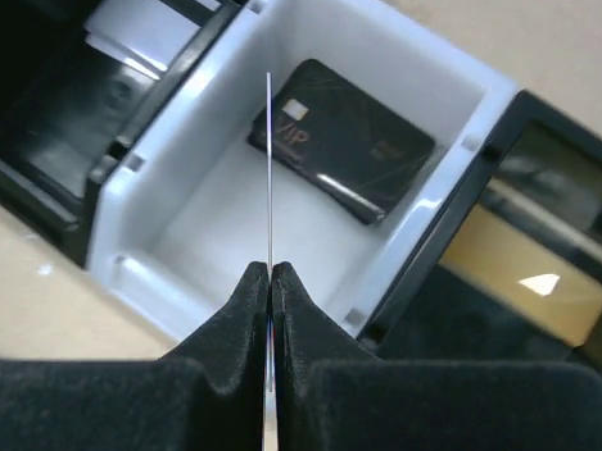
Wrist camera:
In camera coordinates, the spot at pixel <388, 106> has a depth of 28 cm.
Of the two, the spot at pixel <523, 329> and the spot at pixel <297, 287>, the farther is the spot at pixel <523, 329>.
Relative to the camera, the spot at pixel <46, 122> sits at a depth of 29 cm.
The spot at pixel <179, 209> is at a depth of 28 cm.
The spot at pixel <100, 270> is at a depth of 24 cm.
